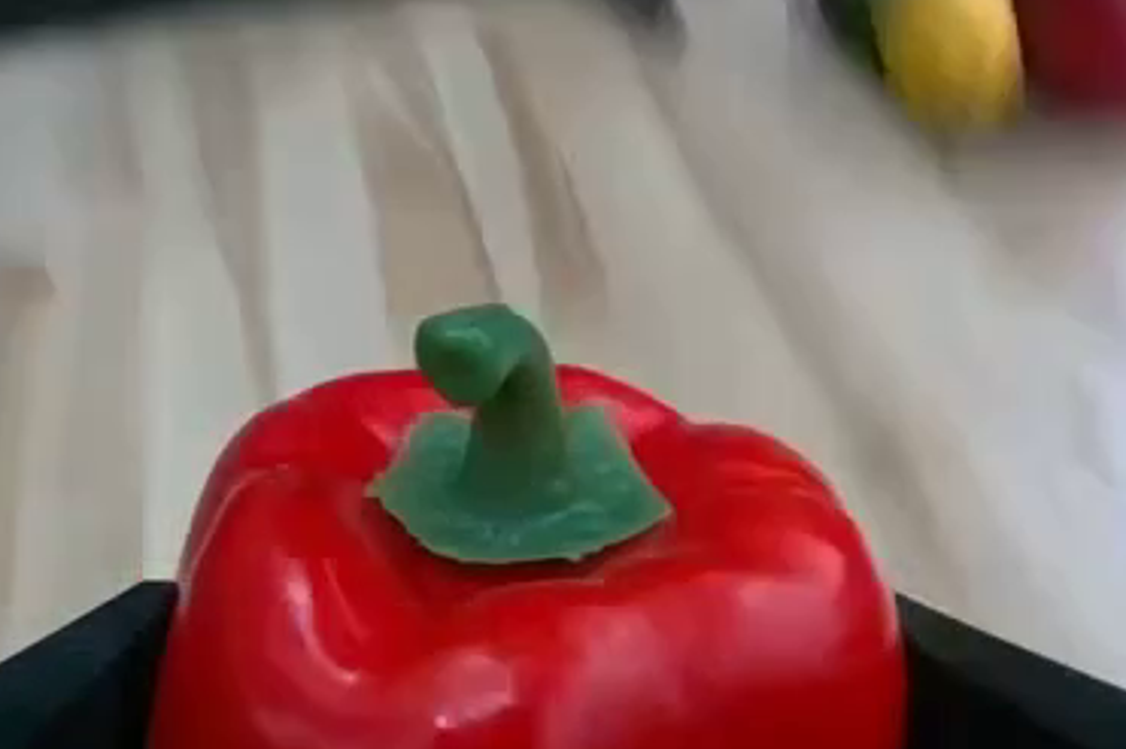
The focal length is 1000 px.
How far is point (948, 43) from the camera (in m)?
0.39
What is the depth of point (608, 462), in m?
0.09
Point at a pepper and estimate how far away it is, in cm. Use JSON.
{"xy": [532, 705], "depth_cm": 7.0}
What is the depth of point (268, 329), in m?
0.36
